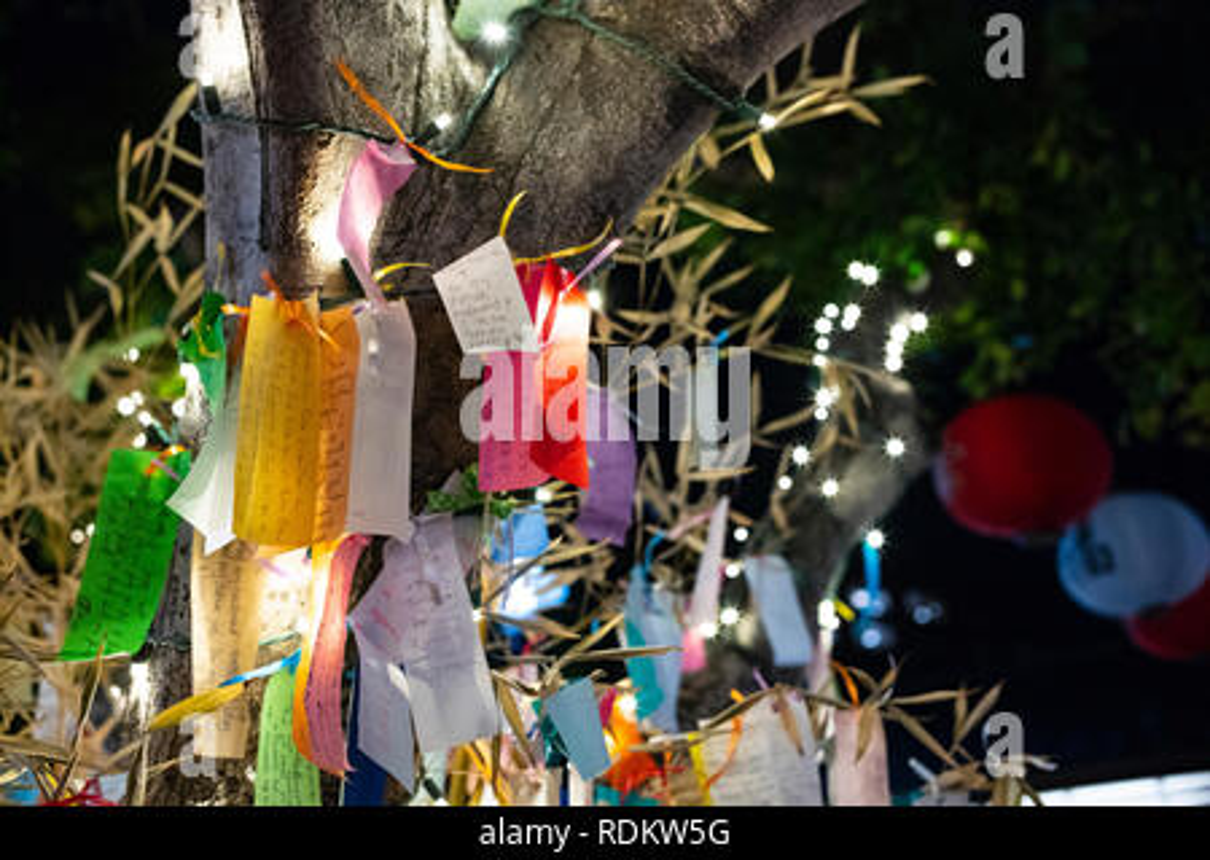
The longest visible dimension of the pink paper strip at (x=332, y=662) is 134 mm.
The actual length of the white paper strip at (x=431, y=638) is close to 136 mm.
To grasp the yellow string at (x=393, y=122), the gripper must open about 6 mm.
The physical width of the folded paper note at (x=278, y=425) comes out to 45 mm.
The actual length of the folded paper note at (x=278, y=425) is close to 138 mm.
